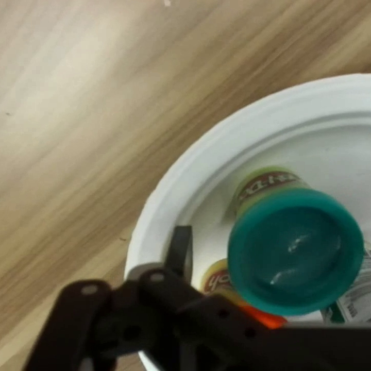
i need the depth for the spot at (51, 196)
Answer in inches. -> Roughly 7.7 inches
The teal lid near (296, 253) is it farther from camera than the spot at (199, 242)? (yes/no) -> No
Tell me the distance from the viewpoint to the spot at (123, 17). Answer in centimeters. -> Roughly 16.3 centimeters
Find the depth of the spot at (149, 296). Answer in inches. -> Roughly 4.3 inches
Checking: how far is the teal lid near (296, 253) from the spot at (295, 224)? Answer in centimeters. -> Roughly 1.2 centimeters
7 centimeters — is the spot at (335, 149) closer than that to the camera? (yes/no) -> No
